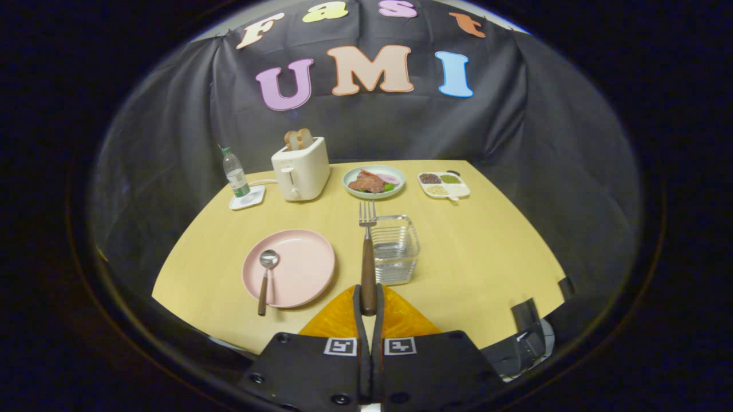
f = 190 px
Point 304,126 nearer to the lens than point 511,249?
Nope

Find the real distance, not the image one, between point 511,249 and point 487,145.
64.3 centimeters

Please tell me the depth of point 248,290 as seen from the camera.
28.9 centimeters

Estimate the camera's range to point 487,145.
73.0 centimeters

How far away from the viewer does point 458,294 sit?
29.4 centimeters

What's the distance from my viewpoint to point 432,199?
54.8 centimeters

I want to know how far point 360,262 is from the camera.
38.2 centimeters

I'd like to know the distance between point 248,290 and point 360,262.
25.0 centimeters

